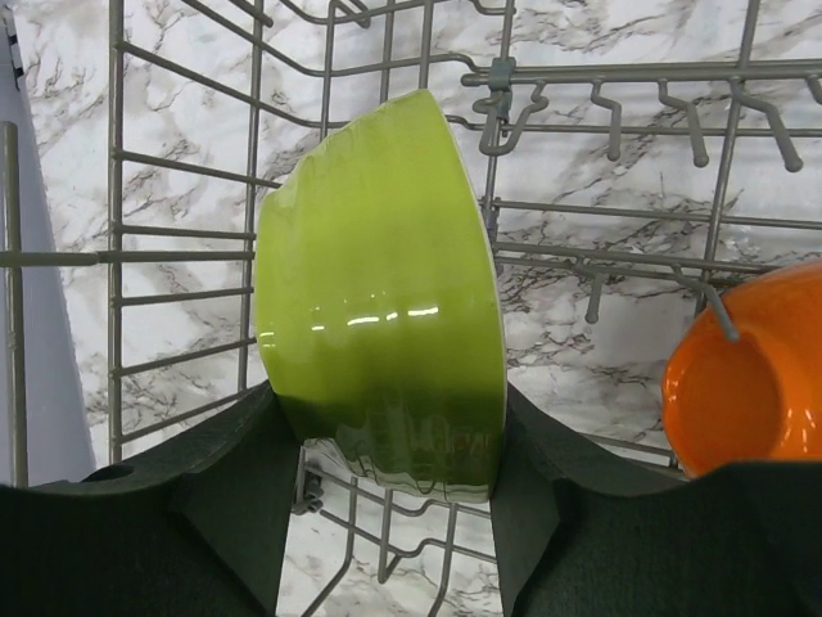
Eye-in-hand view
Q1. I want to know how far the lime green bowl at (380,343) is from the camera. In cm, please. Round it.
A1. ~10 cm

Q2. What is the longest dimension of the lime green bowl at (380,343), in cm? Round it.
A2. ~9 cm

